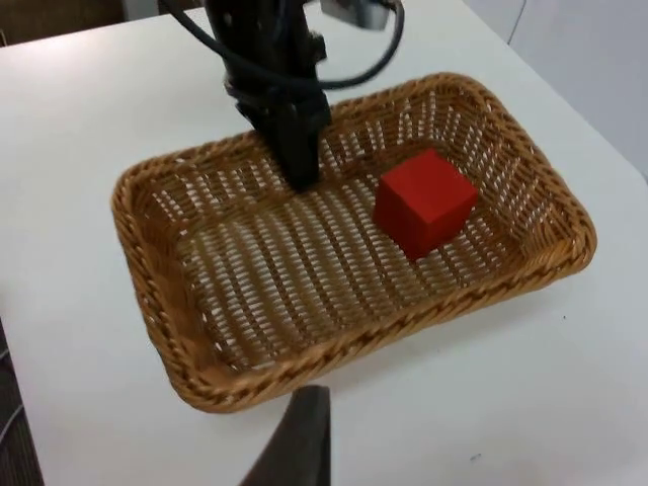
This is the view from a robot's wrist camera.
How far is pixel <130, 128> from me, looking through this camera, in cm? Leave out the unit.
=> 68.1
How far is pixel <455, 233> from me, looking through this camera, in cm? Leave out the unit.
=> 57.4
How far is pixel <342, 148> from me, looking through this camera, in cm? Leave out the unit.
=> 58.0
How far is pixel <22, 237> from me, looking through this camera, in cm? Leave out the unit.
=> 58.4
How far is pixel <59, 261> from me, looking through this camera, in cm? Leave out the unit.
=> 57.4
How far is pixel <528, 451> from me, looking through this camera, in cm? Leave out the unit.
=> 51.9
